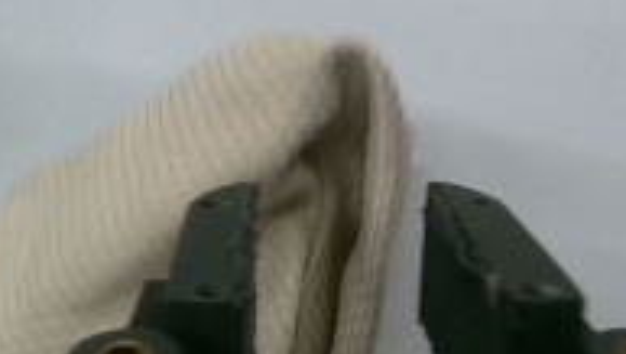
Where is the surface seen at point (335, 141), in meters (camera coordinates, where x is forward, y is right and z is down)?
(0.166, 0.005, -0.008)

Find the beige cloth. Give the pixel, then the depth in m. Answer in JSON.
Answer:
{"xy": [85, 303], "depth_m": 0.155}

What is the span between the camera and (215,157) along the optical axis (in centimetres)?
15.7

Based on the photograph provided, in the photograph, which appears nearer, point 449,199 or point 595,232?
point 449,199

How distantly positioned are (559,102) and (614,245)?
1.79 inches

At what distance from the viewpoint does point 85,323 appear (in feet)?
0.505

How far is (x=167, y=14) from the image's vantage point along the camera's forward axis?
0.803 feet

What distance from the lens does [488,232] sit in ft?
0.295

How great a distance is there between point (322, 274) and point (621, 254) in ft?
0.220

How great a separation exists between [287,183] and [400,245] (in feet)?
0.107

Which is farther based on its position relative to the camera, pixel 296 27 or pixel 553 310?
pixel 296 27

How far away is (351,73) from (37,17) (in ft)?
0.491

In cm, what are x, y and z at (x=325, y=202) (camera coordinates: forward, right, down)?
(16.3, 0.3, 0.6)

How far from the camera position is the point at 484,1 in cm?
22.0

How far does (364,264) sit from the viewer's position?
146mm

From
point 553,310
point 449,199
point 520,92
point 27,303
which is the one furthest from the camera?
point 520,92

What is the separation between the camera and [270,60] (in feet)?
0.545

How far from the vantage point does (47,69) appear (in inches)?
9.36
